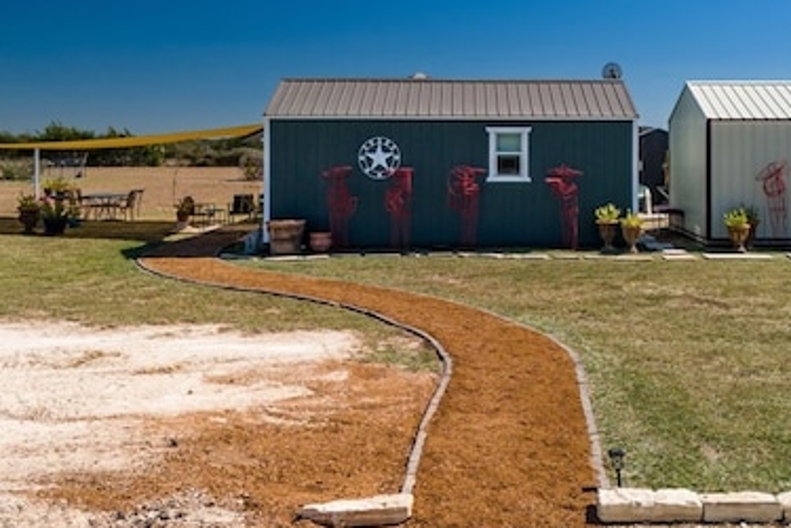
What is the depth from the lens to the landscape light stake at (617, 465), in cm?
441.2
